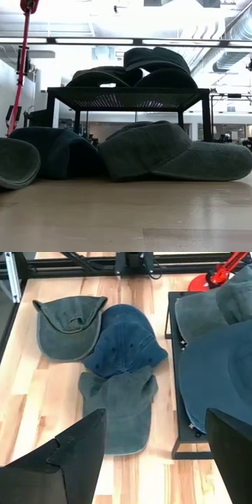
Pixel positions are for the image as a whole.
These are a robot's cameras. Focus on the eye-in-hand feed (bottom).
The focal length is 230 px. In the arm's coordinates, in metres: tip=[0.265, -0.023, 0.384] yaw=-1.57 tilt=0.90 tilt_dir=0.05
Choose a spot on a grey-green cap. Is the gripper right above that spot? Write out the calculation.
Grey-green cap: pixel (116, 409)
Going straight down, the gripper lands at: (154, 489)
Gap right in the picture ≈ -0.075 m
Gap up in the picture ≈ 0.143 m
Picture right, in the arm's axes = (cos(yaw), sin(yaw)) = (cos(-1.57), sin(-1.57)) = (0.001, -1.000)
Picture up, in the arm's axes = (-sin(yaw), cos(yaw)) = (1.000, 0.001)
Move = gap right × picture right + gap up × picture up = -0.075 × (0.001, -1.000) + 0.143 × (1.000, 0.001) = (0.143, 0.075) m
New position = tip + move = (0.265, -0.023) + (0.143, 0.075) = (0.408, 0.052) m
Distance to move = √(0.143² + 0.075²) = 0.161 m
Lined up (within 0.02 m)? 0.161 ≥ 0.02, so no
